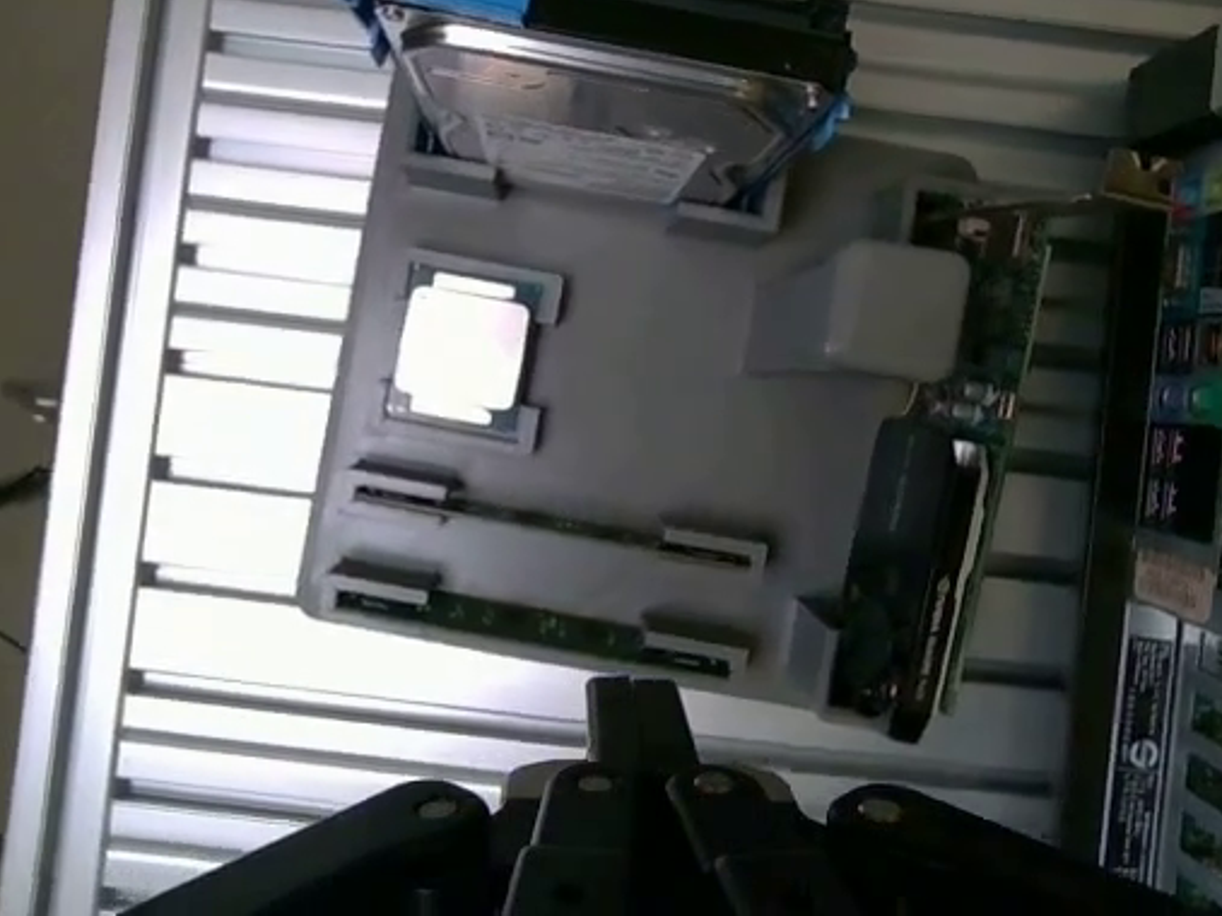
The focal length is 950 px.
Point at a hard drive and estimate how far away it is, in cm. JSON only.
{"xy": [596, 97], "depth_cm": 21.5}
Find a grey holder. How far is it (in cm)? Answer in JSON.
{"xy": [630, 408], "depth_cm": 34.3}
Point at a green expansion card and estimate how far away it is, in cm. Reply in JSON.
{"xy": [953, 459], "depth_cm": 27.0}
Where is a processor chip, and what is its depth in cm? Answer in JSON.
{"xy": [463, 348], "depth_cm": 33.0}
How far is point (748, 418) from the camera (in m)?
0.343
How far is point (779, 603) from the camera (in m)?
0.340
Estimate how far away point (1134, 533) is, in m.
0.334
